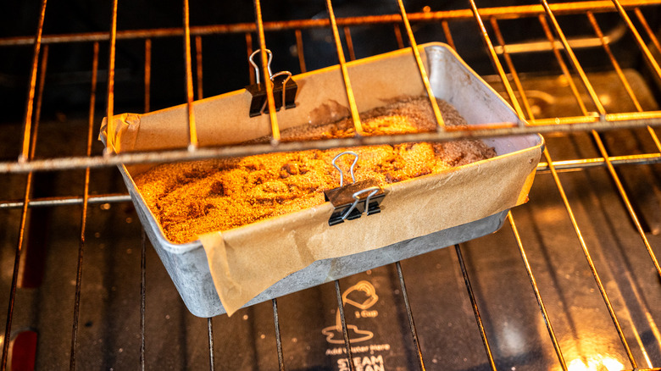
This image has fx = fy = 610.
1. depth from camera for the metal loaf pan
Reply in plain English.
Estimated at 37.6 cm.
2. Depth to pixel (617, 257), please. Reply in plain English.
Looks like 48.9 cm.
3. Give me the depth of the black binder clip near (353, 196). Reply in plain English.
Approximately 32.4 cm.
4. What distance is pixel (380, 74) from the camera at? Reply in plain English.
Roughly 45.6 cm.
5. How far into the scene is the binder clip handle near (358, 200), counting from the camera? Reply in plain English.
Approximately 32.7 cm.
